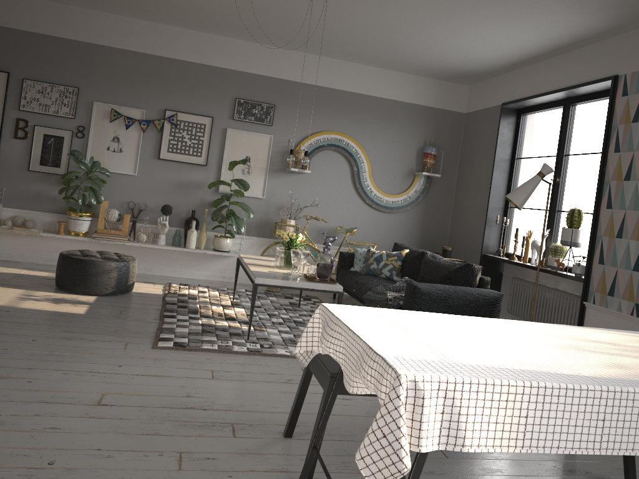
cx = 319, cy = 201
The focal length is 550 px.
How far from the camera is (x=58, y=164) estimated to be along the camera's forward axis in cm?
638

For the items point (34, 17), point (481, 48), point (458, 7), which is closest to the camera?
point (458, 7)

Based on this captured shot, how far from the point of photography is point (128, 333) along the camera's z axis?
4.07 metres

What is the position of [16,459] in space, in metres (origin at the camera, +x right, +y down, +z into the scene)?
(-1.19, 1.01, 2.17)

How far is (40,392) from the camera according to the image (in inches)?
111

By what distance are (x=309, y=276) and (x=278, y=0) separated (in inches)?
104

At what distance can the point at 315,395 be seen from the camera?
3.33 meters

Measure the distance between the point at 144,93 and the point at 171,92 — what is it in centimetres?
31

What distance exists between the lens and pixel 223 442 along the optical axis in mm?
2553

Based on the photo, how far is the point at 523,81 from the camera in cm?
631

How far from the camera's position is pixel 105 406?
2763mm

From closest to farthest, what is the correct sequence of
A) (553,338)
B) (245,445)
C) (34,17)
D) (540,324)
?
(553,338) < (540,324) < (245,445) < (34,17)

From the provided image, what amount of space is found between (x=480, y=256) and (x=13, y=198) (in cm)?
549

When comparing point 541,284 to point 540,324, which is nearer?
point 540,324

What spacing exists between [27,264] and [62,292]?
142cm

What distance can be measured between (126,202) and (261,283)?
3034mm

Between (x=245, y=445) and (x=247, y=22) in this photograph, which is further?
(x=247, y=22)

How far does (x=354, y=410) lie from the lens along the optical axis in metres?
3.18

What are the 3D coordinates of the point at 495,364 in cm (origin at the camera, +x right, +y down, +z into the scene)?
(49, 46, 154)

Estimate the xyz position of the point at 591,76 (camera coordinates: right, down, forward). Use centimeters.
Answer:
(258, -119, 523)

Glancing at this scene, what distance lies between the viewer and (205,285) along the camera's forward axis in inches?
254

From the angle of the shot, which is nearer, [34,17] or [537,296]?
[537,296]

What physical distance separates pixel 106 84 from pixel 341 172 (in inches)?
120
